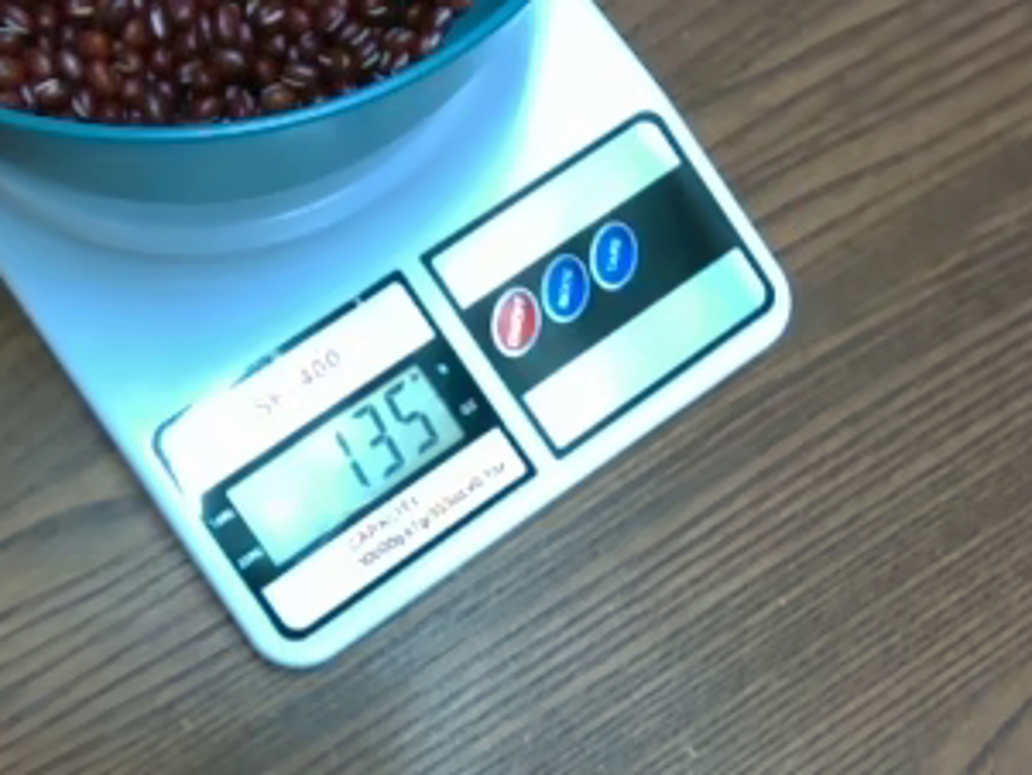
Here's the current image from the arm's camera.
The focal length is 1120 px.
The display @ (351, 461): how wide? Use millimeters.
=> Looks like 20 mm.
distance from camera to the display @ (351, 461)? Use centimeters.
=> Looks like 25 cm.
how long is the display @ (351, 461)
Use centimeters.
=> It's 5 cm long.
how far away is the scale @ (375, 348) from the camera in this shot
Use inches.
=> Depth: 10 in.
